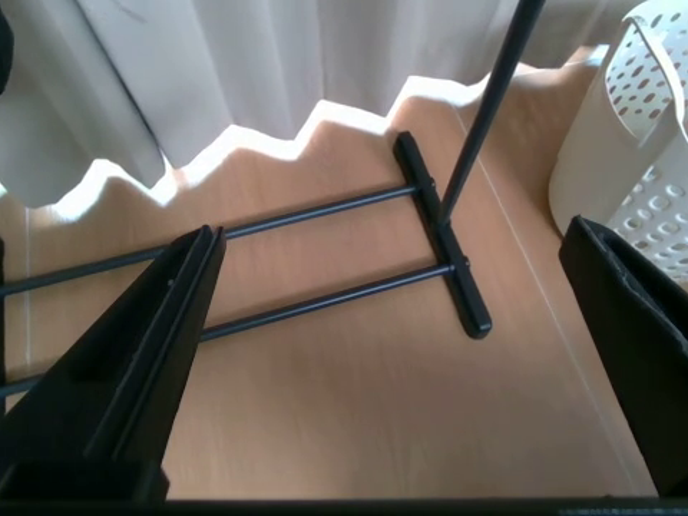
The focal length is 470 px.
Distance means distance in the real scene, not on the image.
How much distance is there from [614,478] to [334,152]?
0.726m

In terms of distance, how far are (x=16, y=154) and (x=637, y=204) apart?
91.6 centimetres

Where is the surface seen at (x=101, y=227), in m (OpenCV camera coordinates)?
(-0.440, -0.056, 0.857)

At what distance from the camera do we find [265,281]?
0.810 metres

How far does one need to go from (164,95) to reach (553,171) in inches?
26.94

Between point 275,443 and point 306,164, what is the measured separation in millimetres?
511

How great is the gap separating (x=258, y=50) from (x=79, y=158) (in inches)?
14.86

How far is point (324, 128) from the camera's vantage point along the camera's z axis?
956mm

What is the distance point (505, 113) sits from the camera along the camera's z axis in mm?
965

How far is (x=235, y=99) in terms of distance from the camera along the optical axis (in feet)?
2.818

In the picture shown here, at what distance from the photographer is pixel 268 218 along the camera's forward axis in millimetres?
850

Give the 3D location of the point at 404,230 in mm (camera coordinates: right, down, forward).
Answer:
(112, -51, 852)

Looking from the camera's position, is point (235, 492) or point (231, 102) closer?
point (235, 492)

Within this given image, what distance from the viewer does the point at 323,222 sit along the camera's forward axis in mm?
860

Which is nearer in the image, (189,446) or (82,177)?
(189,446)

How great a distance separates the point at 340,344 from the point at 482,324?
0.232 meters

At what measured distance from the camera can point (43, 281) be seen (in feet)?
2.618

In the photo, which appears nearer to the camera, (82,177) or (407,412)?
(407,412)

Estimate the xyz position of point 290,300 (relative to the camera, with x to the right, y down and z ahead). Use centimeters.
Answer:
(-9.0, 7.2, 79.6)

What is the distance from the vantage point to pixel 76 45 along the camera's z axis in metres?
0.588

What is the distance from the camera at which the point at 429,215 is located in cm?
83.9
